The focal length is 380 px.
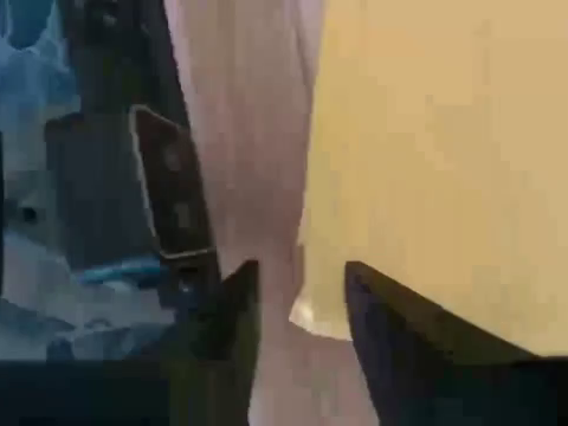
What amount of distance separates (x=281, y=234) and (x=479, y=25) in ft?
0.345

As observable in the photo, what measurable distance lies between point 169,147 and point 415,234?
0.089 m

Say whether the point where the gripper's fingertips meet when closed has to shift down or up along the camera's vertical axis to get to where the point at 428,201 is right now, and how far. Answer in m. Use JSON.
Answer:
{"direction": "up", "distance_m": 0.023}

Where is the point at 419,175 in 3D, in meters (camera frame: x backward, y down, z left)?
(-0.140, -0.013, -0.049)

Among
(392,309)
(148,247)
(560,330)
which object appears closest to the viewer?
(392,309)

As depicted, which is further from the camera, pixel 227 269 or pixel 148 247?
pixel 227 269

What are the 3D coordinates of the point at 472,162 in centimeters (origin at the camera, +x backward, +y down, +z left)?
(-13.8, -1.8, -6.7)

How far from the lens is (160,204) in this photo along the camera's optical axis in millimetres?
103

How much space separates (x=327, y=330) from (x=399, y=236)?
43mm

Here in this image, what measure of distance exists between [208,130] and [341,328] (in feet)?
0.295

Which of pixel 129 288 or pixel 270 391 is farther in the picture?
pixel 270 391

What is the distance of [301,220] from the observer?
0.145 metres

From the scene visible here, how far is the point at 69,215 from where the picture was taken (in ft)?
0.324

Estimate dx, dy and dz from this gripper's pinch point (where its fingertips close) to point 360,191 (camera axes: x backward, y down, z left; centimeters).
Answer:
(-3.2, -2.7, -2.0)

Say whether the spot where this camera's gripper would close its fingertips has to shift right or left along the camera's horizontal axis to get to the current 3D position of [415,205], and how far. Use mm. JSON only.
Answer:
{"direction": "right", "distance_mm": 40}

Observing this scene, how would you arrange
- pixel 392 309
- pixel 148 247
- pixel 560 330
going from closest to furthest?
pixel 392 309, pixel 148 247, pixel 560 330

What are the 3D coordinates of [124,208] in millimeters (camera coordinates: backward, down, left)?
(-97, -1, 41)

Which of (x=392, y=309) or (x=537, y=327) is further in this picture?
(x=537, y=327)

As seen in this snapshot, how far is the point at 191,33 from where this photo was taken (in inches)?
5.98

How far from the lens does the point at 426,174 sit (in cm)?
13.9

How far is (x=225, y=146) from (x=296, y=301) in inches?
2.57

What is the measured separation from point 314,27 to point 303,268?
9.2cm

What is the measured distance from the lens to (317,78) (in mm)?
146

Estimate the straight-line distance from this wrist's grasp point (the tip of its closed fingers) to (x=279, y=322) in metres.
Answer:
0.043

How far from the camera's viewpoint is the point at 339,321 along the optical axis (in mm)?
137

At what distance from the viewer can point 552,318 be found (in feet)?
0.434

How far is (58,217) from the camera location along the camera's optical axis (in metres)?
0.099
